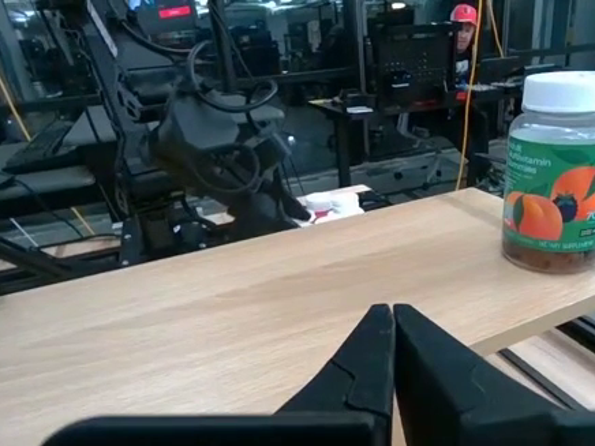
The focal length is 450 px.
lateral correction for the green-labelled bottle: 10.9cm right
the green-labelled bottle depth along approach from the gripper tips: 15.9cm
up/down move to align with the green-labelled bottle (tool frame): 0.5cm up
